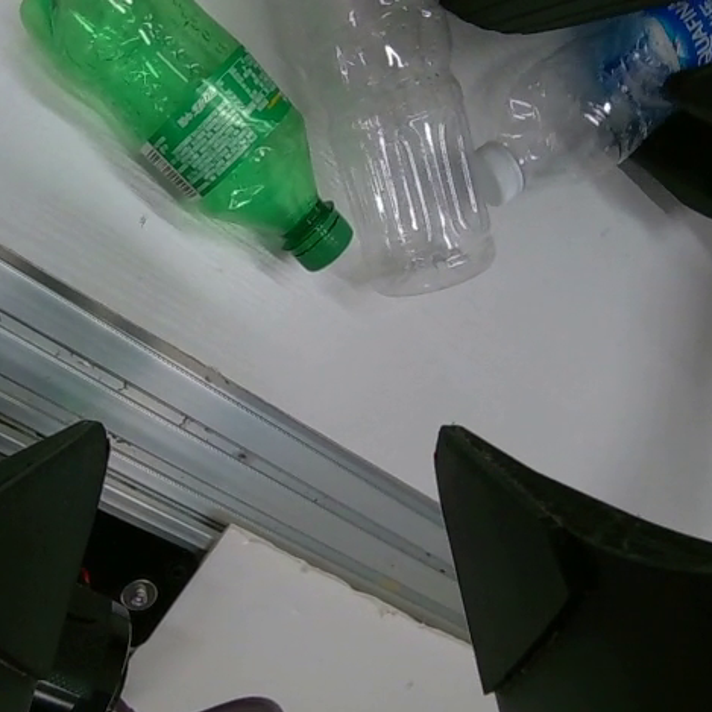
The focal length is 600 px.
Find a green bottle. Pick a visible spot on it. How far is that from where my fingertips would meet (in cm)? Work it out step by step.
Where the fingertips would meet: pixel (267, 437), depth: about 14.9 cm
Green bottle: pixel (217, 132), depth: about 23.8 cm
Forward = object depth - fingertip depth = 23.8 - 14.9 = 8.9 cm
Right of the fingertips: about -2.3 cm
Down from the fingertips: about -11.2 cm
Total distance = sqrt(forward^2 + right^2 + down^2) = sqrt(8.9^2 + (-2.3)^2 + (-11.2)^2) = 14.5 cm
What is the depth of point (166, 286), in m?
0.30
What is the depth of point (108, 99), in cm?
24.3
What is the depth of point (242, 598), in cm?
36.2
